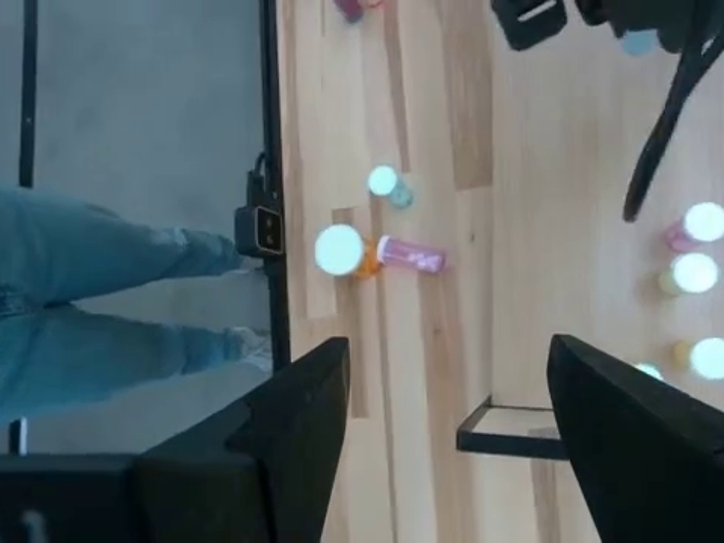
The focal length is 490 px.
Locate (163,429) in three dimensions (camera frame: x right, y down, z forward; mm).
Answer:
(-598, 479, 1526)

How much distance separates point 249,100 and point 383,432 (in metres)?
1.332

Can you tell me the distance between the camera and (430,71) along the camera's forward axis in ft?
1.632

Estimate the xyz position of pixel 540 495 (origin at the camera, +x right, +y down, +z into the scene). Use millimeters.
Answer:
(159, 199, 416)

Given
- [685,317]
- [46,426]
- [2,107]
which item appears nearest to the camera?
[685,317]

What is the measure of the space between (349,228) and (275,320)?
15.1 cm

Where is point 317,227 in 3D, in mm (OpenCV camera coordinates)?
(-46, -47, 524)

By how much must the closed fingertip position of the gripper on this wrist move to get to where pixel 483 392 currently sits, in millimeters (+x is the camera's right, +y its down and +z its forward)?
(93, 94, 336)

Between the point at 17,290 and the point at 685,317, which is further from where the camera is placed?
the point at 17,290

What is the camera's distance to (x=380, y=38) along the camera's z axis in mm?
521

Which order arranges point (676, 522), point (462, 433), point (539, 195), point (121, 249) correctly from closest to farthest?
1. point (676, 522)
2. point (462, 433)
3. point (539, 195)
4. point (121, 249)

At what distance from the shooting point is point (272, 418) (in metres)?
0.069

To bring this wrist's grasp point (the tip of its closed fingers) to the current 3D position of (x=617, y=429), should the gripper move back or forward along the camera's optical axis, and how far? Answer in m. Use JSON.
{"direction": "back", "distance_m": 0.034}

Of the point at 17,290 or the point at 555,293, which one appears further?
the point at 17,290

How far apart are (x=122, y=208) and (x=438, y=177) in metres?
1.476

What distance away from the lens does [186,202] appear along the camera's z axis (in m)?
1.594

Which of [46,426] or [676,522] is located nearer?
[676,522]

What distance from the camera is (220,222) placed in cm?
154.3

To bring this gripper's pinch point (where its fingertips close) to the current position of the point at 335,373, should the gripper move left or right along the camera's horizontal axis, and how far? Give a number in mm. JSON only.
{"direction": "left", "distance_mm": 24}

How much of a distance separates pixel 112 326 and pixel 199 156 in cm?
84.7

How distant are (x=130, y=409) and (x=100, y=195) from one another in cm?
71.9

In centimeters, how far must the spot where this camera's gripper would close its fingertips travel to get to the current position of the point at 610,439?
3.8

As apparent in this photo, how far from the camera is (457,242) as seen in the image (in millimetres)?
468

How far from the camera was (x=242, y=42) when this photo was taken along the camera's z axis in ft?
5.197

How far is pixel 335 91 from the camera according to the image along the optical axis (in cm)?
53.4

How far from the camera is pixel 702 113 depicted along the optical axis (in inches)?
14.26

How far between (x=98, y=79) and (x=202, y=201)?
25.58 inches
